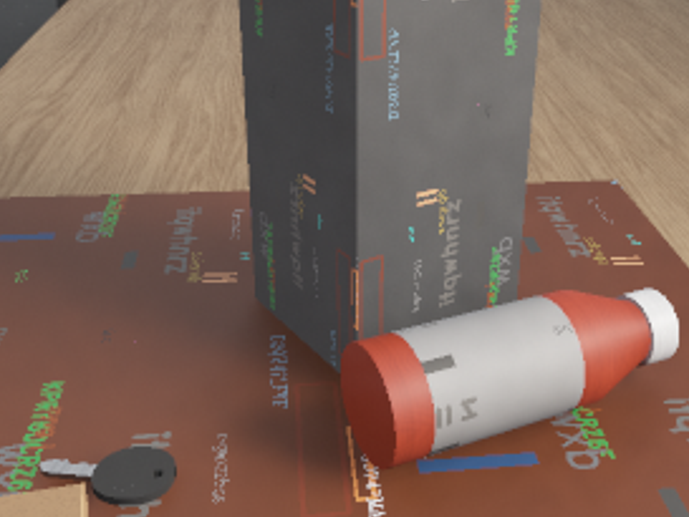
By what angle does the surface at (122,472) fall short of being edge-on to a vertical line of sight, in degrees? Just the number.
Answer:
90
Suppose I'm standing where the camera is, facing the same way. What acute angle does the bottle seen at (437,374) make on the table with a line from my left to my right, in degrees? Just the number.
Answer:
24
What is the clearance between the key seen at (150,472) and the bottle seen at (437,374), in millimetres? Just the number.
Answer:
63
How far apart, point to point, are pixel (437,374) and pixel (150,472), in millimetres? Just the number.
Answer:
106
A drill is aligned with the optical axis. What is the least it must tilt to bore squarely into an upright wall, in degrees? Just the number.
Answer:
27
